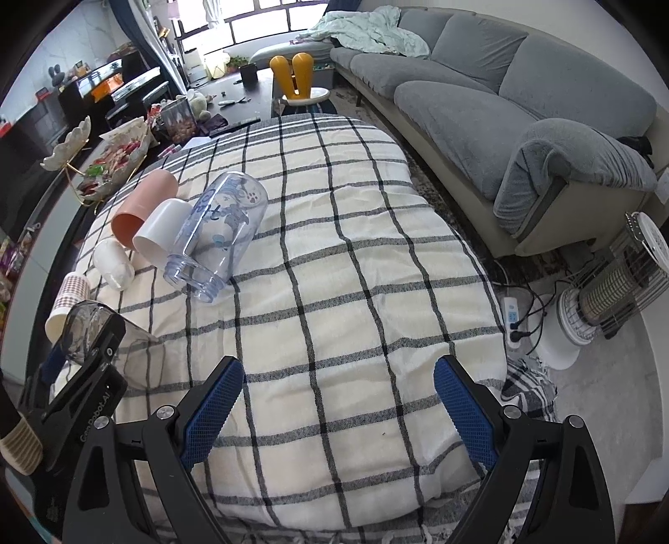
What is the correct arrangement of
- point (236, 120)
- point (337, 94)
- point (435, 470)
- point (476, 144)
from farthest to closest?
point (337, 94) → point (236, 120) → point (476, 144) → point (435, 470)

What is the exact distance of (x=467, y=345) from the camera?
196 millimetres

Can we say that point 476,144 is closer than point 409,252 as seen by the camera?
No

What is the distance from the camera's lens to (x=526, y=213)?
437mm

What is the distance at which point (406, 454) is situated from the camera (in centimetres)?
15.9

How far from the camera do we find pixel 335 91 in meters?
1.693

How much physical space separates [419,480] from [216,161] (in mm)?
487

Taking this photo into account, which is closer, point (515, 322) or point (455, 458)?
point (455, 458)

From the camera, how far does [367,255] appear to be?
9.63 inches

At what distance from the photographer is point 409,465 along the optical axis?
0.505 feet

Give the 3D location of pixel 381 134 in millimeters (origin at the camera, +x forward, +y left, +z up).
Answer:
(363, -70, 250)

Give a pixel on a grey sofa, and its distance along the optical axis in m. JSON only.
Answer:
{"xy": [502, 96], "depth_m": 0.813}

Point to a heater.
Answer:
[614, 285]

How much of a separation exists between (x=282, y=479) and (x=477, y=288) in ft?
0.778

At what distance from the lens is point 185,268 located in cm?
19.1

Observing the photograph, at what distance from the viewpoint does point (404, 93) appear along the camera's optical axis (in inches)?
30.70

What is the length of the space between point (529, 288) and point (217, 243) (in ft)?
3.040

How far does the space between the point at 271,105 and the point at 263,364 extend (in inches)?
33.39

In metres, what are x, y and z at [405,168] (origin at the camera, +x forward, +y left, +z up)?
(0.316, -0.092, 0.163)
